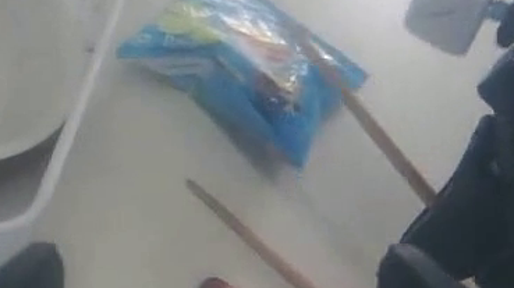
I need the width of the blue chip bag. (Unit: metres)
0.113
what is distance of the blue chip bag to the camera
(Unit: metres)
0.370
